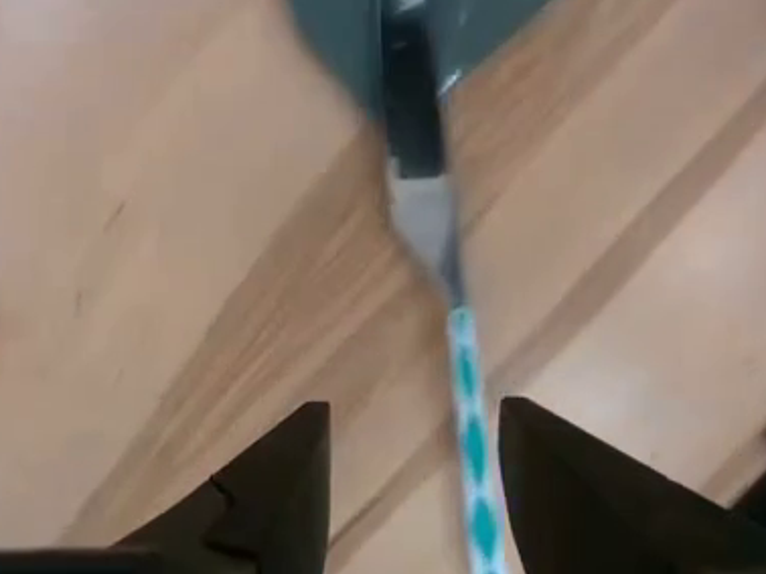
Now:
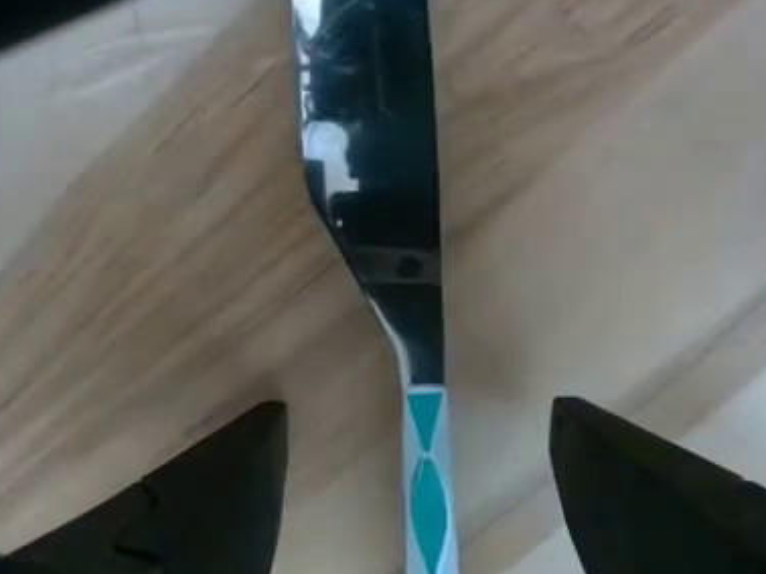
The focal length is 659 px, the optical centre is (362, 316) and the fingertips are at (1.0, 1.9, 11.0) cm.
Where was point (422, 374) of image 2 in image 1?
[455, 302]
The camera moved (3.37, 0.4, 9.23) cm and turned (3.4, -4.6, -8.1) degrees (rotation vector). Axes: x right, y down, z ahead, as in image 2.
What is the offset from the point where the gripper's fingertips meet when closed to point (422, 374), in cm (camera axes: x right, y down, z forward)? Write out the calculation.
In image 1: (455, 302)
Lens distortion: small
Without the rotation = (455, 302) rotated by (-3.4, 4.6, 8.1) degrees = (508, 358)
Parallax in x = 508 − 422 = 86 px
Pixels from centre = 508 − 362 = 146 px
Depth = (focal length × move right − pixels from centre × move ahead) / parallax = (659 × 3.37 − 146 × 9.23) / 86 = (2220.83 − 1347.58) / 86 = 873.25 / 86 = 10.2 cm
Right of the camera = (x − centre x) × depth / focal length = (422 − 362) × 10.2 / 659 = 0.9 cm
Down from the camera = (y − centre y) × depth / focal length = (374 − 316) × 10.2 / 659 = 0.9 cm
From the fingertips = (right, down, depth) − fingertips = (0.9, 0.9, 10.2) − (1.0, 1.9, 11.0) = (-0.1, -1.0, -0.8) cm
Would the fingertips close on that exact spot? maybe
